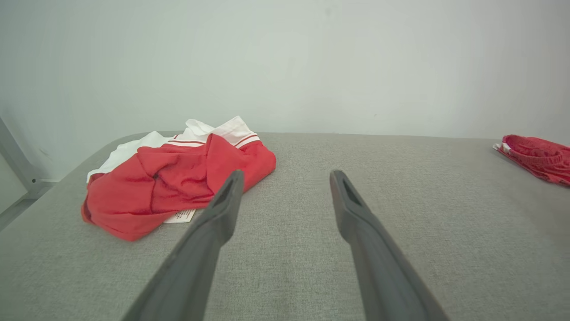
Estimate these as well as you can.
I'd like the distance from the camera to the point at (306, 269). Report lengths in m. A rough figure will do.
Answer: 0.20 meters
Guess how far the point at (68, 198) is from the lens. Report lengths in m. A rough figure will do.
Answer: 0.27 meters
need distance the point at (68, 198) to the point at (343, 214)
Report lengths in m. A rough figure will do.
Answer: 0.36 meters
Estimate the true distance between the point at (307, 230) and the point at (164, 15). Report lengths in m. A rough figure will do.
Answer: 0.54 meters
